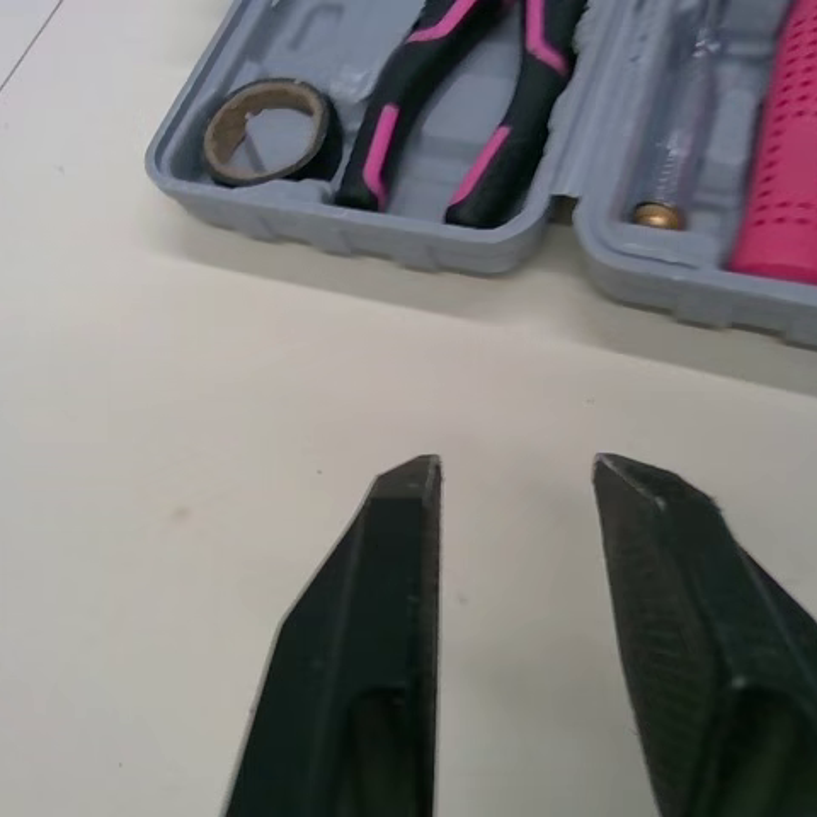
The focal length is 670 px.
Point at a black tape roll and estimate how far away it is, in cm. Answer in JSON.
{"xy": [268, 94], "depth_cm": 19.8}
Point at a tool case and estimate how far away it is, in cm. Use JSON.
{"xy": [332, 43], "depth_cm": 20.6}
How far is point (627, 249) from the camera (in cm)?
15.1
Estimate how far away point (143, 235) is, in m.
0.196
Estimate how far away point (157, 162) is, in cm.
18.8
